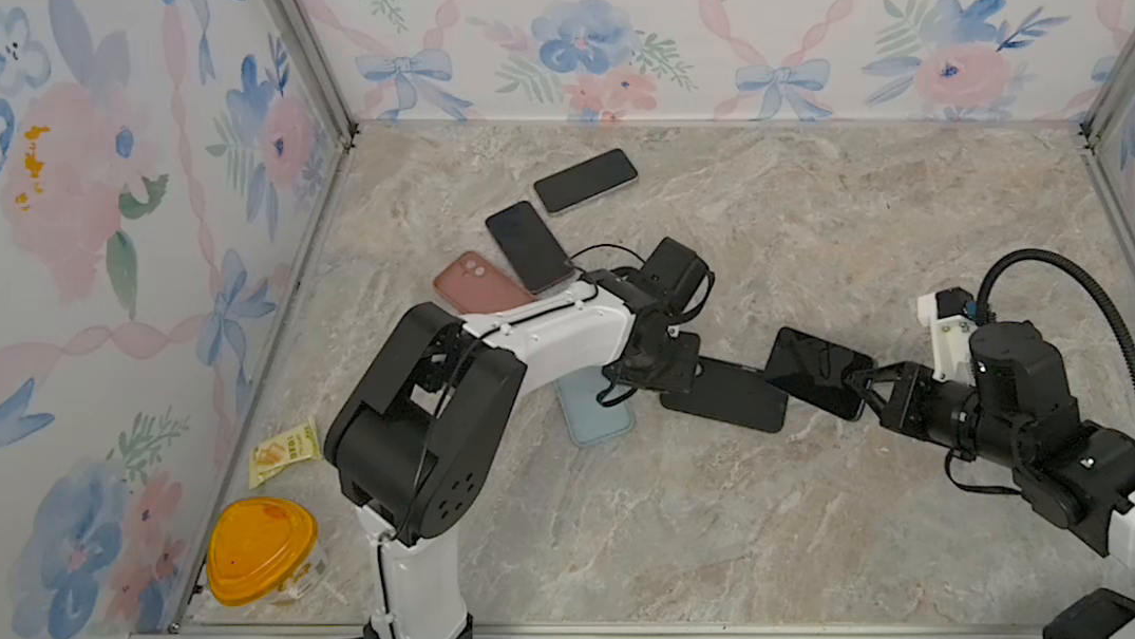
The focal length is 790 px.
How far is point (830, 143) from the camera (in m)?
1.22
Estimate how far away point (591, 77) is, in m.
1.20
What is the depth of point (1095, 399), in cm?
95.1
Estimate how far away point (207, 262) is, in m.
0.92
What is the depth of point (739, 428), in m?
0.93
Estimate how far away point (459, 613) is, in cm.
65.8
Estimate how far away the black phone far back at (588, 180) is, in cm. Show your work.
Edges: (541, 199), (634, 161)
Physical size ≈ 14.8 cm
Size in the image = √((634 - 541)² + (199 - 161)²) = 100 px
Depth = focal length · physical size / size in the image = 790 · 14.8 / 100 = 116.9 cm
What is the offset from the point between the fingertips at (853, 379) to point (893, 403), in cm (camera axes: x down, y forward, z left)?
0.2, -9.3, -1.6
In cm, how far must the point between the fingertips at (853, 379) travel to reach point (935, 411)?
11.8
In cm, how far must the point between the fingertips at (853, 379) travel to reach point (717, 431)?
18.9
